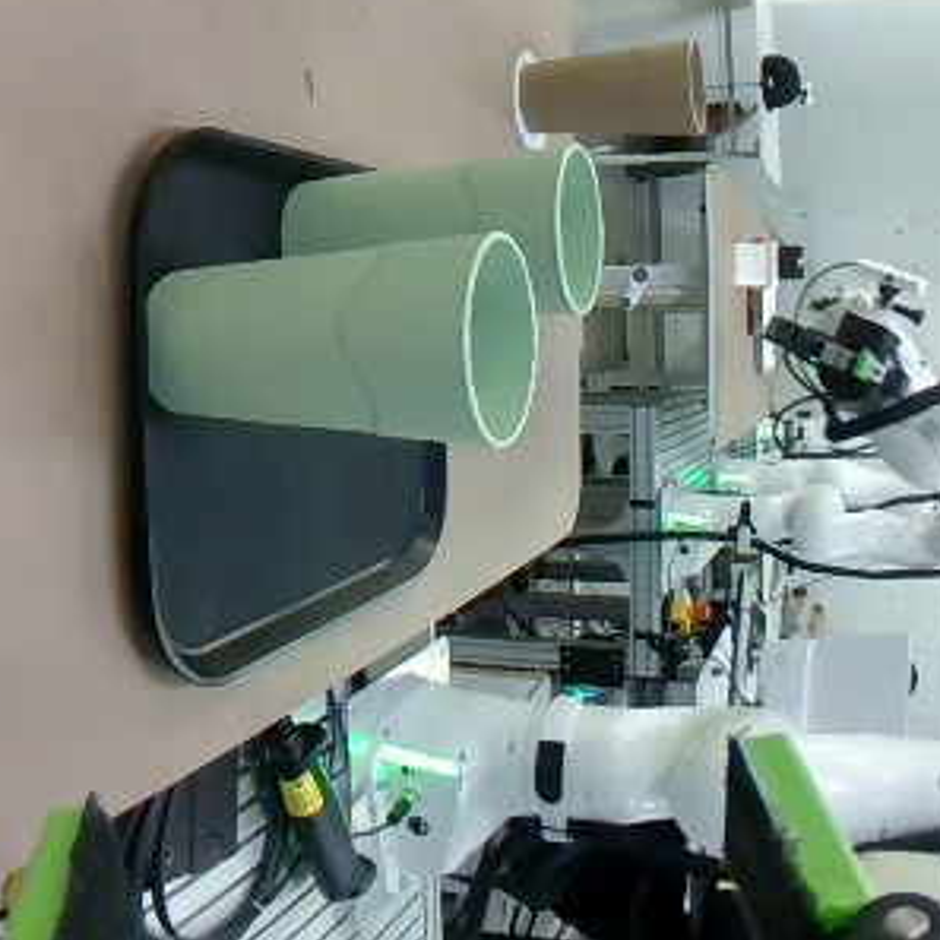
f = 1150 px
Q: What gripper opening do I need for the brown cup at (647, 90)?
A: The physical width of the brown cup at (647, 90) comes out to 0.073 m.
Q: Measure longest side of the brown cup at (647, 90).
A: The longest side of the brown cup at (647, 90) is approximately 0.164 m.
Q: Give me the range from the camera to the brown cup at (647, 90).
A: The brown cup at (647, 90) has a depth from the camera of 0.957 m.
